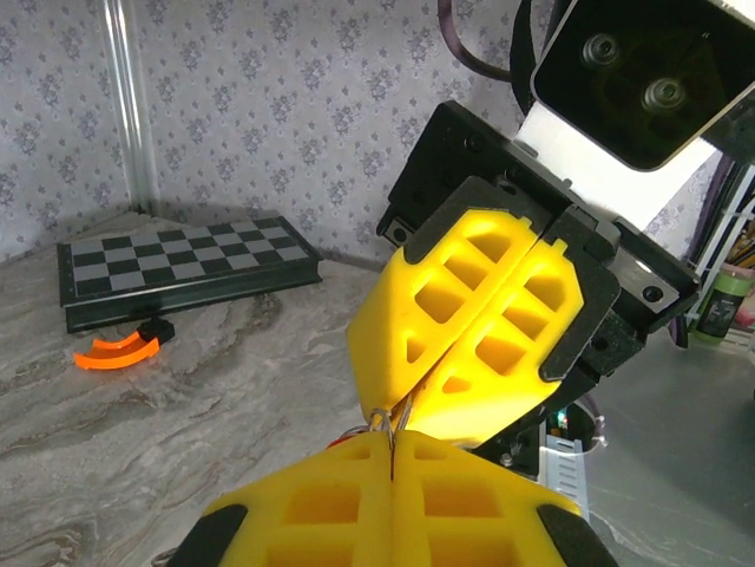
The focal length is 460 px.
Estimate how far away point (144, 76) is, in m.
0.847
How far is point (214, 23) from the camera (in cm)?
76.8
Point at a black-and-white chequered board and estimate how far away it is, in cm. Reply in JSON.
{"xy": [132, 266], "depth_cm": 65.7}
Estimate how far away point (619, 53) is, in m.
0.109
